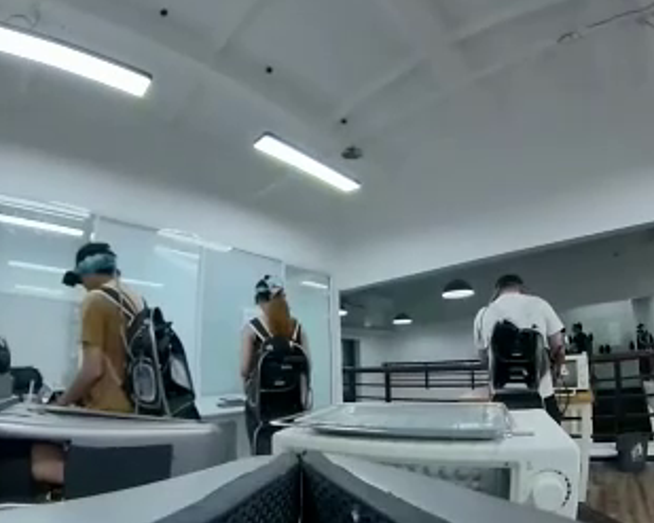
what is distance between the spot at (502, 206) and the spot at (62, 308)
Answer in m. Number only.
4.43
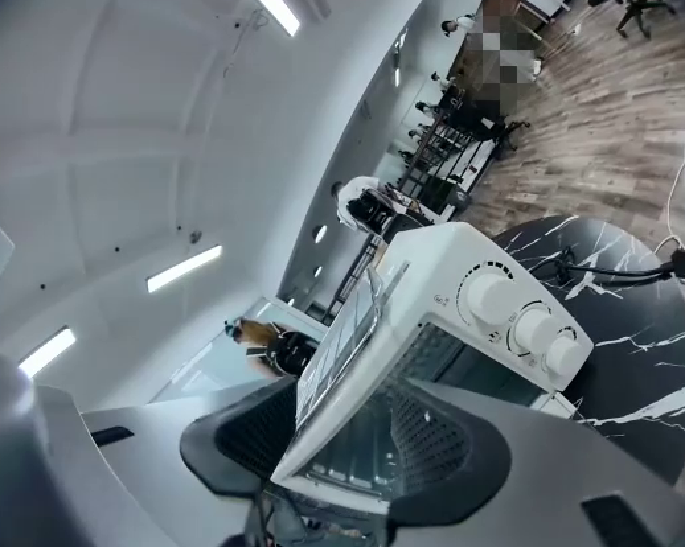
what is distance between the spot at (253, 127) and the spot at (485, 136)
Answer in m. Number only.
3.33
